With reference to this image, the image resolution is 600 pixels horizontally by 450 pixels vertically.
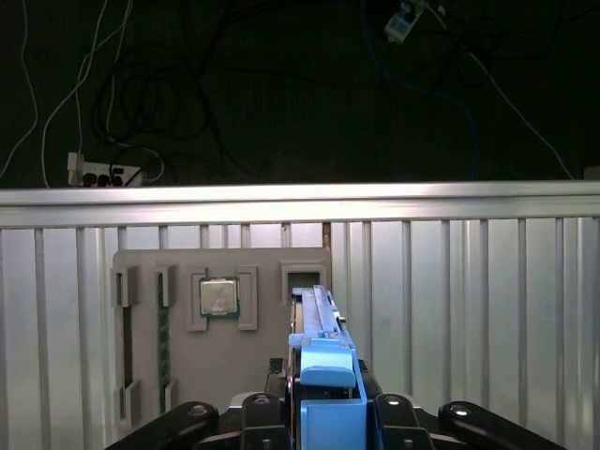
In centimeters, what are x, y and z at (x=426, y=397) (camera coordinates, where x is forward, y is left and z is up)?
(37.3, -12.8, -16.9)

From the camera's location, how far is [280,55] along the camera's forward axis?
3.866ft

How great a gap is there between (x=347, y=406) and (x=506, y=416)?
0.359 metres

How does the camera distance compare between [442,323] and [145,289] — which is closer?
[145,289]

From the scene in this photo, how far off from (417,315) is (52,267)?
361mm

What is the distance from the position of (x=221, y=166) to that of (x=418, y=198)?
0.909 meters

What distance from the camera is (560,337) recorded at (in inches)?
14.87

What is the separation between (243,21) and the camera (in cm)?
116.9

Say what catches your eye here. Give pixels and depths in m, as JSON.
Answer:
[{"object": "grey fixture plate", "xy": [142, 376], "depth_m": 0.352}, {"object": "bright blue carrier rail", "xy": [328, 376], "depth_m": 0.119}, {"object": "disk", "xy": [319, 323], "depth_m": 0.168}, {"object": "processor chip", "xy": [217, 296], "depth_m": 0.342}]

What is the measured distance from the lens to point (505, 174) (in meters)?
1.223

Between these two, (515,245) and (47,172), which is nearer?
(515,245)

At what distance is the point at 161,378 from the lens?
0.336 metres

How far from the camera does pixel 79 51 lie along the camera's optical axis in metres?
1.166

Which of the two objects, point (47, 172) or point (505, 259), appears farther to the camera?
point (47, 172)

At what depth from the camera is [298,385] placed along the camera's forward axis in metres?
0.123

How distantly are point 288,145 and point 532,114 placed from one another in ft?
2.690

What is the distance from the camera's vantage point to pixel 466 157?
3.988 ft

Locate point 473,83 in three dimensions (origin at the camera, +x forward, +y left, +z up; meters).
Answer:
(1.206, -0.570, 0.479)
